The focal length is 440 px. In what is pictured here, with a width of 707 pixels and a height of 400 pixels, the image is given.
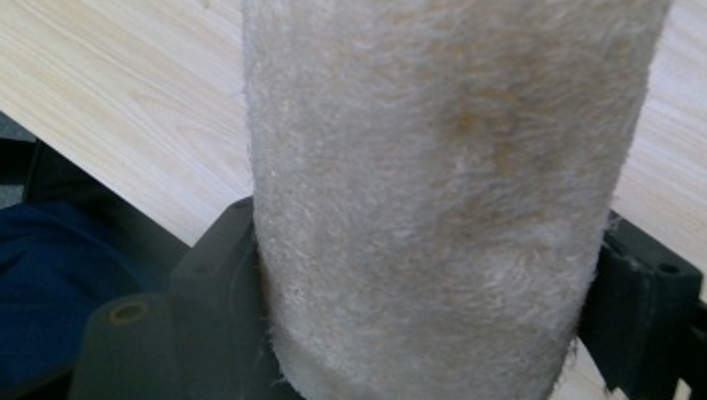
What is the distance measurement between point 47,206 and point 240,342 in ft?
1.376

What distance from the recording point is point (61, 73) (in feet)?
1.041

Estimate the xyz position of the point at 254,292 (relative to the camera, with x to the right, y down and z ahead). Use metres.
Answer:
(-0.018, 0.017, 0.081)

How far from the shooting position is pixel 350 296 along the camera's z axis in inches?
2.60

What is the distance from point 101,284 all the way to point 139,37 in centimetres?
20.7

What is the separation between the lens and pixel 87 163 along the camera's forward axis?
12.81 inches

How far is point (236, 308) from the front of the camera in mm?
72

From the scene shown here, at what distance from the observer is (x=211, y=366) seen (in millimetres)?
71

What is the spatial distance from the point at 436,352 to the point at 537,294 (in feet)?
0.058

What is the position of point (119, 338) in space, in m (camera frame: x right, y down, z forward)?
(-0.032, 0.019, 0.061)

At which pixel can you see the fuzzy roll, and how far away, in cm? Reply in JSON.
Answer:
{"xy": [450, 185], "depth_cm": 5.5}

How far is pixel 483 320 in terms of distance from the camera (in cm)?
6.4

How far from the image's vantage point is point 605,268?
77 millimetres

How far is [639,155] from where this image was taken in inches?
8.68

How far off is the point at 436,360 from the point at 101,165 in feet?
1.062

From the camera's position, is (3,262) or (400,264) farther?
(3,262)

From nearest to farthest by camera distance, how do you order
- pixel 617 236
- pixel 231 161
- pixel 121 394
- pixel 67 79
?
pixel 121 394, pixel 617 236, pixel 231 161, pixel 67 79

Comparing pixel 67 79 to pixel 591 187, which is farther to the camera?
pixel 67 79
